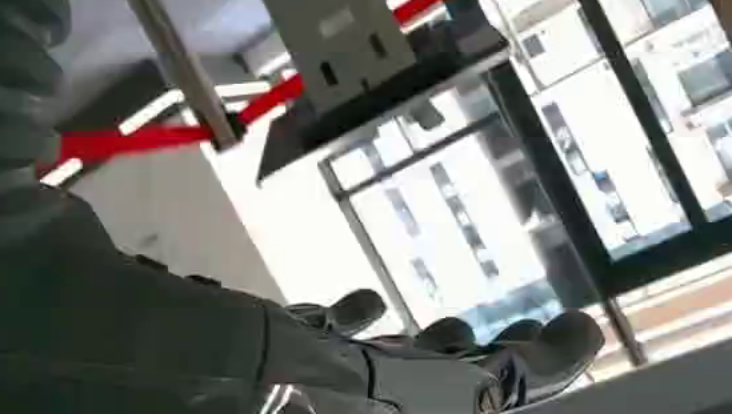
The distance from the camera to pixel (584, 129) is 296.5 cm.
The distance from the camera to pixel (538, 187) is 310.6 cm.
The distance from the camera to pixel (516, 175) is 313.7 cm.
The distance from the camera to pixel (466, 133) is 322.2 cm.
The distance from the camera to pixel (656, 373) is 284.3 cm.
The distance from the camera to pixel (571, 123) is 297.9 cm.
